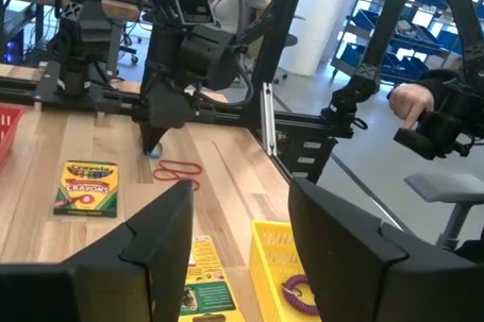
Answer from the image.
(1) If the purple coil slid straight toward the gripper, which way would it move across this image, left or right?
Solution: Left.
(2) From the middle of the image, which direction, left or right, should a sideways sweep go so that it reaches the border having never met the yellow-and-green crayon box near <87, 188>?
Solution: Right.
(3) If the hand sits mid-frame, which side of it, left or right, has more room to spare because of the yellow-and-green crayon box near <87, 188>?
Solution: Right.
